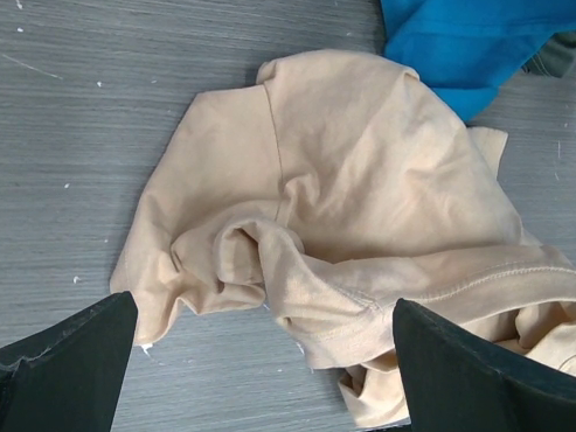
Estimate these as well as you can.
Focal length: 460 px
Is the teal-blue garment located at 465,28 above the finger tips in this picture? yes
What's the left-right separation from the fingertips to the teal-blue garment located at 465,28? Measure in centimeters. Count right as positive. 14.6
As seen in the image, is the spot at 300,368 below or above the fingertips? below
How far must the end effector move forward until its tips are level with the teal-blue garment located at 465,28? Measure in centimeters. 26.1
